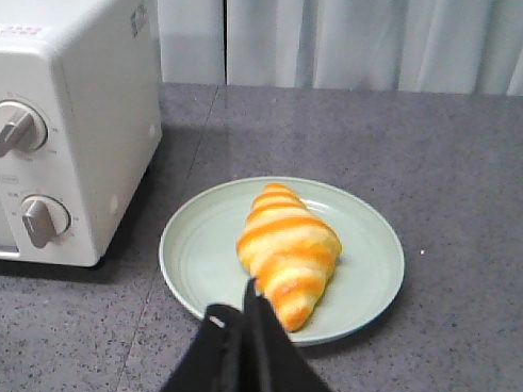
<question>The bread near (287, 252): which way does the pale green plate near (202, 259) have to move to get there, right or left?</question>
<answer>right</answer>
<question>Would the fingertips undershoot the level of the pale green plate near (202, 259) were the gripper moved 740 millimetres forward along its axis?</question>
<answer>No</answer>
